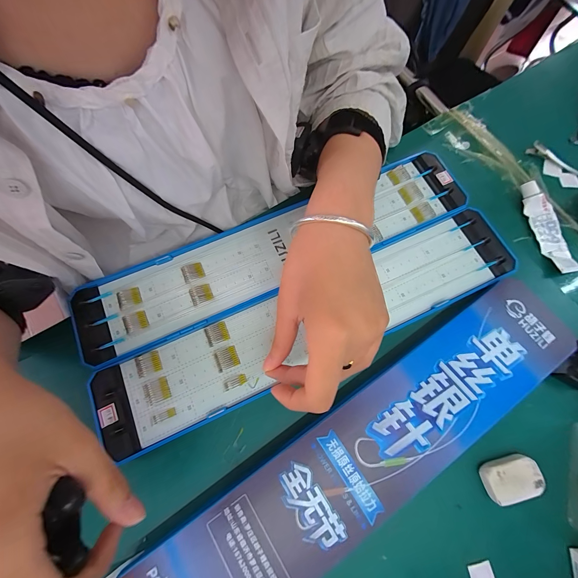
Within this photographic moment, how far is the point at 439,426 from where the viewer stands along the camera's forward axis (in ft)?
0.765

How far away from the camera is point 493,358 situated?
25.1cm

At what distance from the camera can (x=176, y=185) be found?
24.6cm

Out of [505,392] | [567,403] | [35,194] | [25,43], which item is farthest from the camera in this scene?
[567,403]

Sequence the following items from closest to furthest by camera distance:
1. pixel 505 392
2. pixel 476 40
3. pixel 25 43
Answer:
pixel 25 43 < pixel 505 392 < pixel 476 40

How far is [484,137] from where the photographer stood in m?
0.356

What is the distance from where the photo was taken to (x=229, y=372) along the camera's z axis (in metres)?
0.262

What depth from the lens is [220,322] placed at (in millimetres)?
277

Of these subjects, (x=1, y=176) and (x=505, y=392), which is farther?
(x=505, y=392)

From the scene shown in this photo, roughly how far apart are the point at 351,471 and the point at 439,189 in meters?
0.318

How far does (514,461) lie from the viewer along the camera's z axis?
0.778 ft

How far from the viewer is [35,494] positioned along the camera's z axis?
0.454 ft

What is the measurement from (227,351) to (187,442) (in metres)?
0.096

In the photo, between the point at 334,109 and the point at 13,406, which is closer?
the point at 13,406

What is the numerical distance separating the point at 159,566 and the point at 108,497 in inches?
3.67

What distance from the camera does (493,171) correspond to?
34.0cm

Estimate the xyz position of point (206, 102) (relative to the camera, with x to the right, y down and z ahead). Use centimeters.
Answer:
(-6.2, -14.1, 20.3)

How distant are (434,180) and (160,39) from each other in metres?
0.305

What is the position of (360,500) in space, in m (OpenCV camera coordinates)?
(0.057, 0.169, 0.216)

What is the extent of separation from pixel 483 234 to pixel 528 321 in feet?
0.339

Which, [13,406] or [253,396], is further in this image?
[253,396]

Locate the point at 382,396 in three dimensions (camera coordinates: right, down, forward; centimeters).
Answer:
(8.4, 9.7, 24.1)
